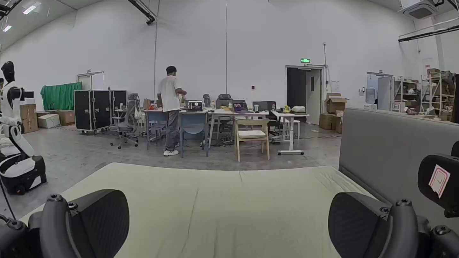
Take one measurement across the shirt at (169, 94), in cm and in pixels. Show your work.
Actual size ≈ 68.0 cm
Endpoints: (169, 111), (170, 75)
Size in the image = √((170 - 169)² + (111 - 75)²) = 36 px
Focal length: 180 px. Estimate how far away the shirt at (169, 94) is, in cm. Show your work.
Distance from the camera = focal length · actual size / size in the image = 180 · 68.0 / 36 = 340.0 cm
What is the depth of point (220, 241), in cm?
61.2
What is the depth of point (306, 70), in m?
6.407
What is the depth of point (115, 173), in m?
1.193
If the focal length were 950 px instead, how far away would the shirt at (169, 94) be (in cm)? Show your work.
Distance from the camera = focal length · actual size / size in the image = 950 · 68.0 / 36 = 1794.4 cm
